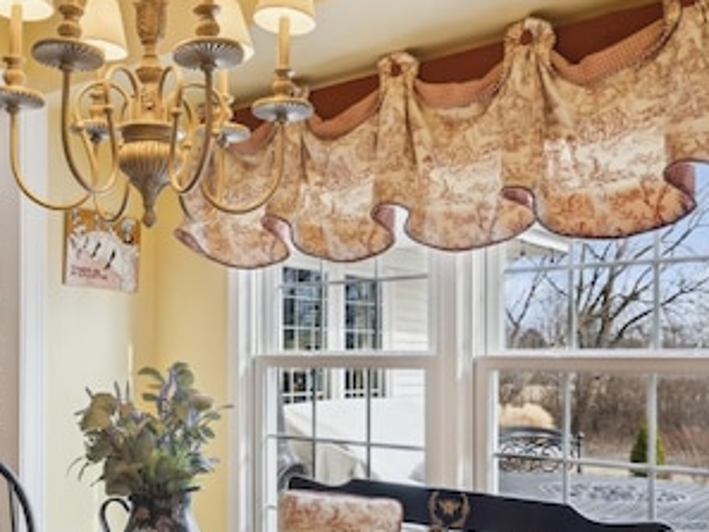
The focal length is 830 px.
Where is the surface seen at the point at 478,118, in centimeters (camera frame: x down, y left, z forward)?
(-41, -34, 252)

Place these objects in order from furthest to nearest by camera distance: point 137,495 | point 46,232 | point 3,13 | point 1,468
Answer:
point 46,232
point 1,468
point 3,13
point 137,495

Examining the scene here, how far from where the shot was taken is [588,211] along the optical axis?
232 centimetres

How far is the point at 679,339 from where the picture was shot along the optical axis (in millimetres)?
2398

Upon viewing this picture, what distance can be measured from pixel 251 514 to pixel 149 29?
6.55ft

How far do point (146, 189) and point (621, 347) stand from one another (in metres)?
1.46

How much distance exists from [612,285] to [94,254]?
1.79m

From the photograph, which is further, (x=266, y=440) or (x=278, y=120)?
(x=266, y=440)

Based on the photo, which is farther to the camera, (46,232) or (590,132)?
(46,232)

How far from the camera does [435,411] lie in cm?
272

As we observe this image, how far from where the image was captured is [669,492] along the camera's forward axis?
2.36m

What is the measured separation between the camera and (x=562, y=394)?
8.39ft

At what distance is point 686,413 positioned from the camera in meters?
2.36

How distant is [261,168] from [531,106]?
97 cm

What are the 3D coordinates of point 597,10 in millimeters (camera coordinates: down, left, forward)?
(-669, -628, 2441)

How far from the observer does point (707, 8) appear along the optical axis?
219cm

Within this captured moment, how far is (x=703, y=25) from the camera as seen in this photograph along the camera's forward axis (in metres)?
2.19

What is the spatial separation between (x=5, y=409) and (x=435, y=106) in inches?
69.9

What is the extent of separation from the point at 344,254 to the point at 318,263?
38 centimetres

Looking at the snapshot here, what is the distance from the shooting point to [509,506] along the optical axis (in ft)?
7.77

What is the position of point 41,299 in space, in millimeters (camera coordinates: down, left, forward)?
(116, 1124, 2861)

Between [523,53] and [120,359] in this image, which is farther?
[120,359]

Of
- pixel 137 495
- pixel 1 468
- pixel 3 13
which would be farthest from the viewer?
pixel 1 468
